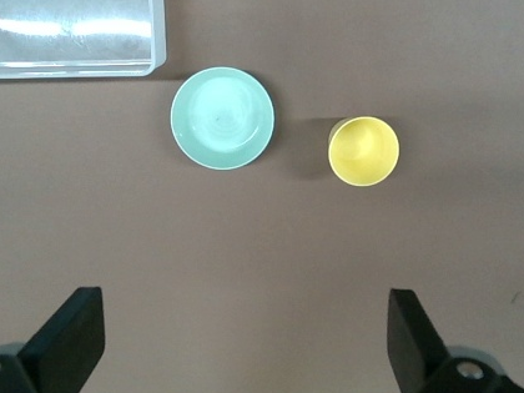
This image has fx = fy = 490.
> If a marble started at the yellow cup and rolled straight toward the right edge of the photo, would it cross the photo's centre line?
no
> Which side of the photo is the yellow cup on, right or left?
right
